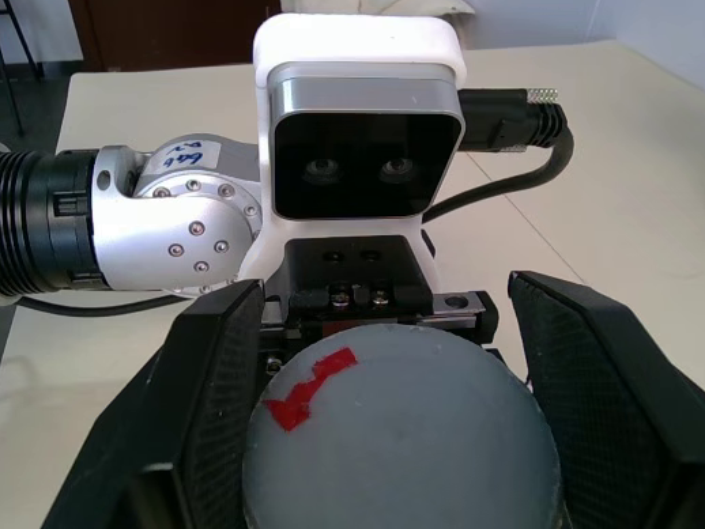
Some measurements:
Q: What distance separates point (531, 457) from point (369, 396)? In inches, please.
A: around 1.0 in
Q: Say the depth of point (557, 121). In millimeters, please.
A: around 142 mm
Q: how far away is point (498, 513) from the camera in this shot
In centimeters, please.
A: around 7.4 cm
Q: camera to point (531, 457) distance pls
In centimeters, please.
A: around 7.9 cm
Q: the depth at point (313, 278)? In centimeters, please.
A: around 13.5 cm
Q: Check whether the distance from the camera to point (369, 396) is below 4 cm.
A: no
